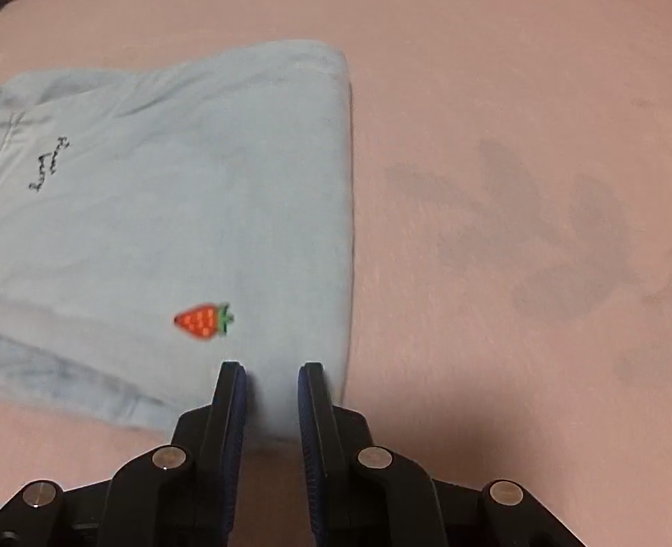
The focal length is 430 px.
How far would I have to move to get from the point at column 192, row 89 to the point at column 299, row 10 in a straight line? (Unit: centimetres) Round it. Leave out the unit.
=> 14
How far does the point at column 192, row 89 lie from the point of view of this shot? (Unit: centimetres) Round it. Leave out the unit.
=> 18
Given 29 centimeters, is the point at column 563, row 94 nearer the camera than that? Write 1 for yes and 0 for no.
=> 1
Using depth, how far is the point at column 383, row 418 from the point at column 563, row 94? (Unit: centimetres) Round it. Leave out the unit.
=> 20
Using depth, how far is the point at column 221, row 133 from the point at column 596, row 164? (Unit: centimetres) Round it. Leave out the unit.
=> 17
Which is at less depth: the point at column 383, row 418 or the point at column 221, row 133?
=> point at column 383, row 418
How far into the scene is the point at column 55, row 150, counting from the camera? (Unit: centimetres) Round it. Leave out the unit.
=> 18
